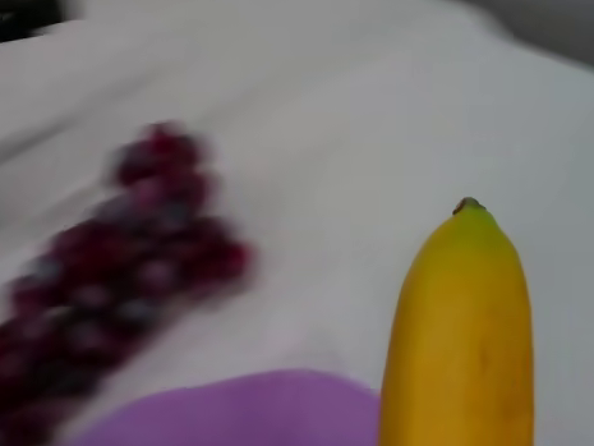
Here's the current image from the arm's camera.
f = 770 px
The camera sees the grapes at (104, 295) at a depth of 37.8 cm.
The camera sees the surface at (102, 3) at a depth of 71.5 cm.
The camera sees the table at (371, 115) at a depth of 54.9 cm.
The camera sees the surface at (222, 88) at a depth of 59.0 cm.
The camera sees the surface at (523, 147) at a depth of 51.5 cm.
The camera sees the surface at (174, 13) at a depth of 68.7 cm.
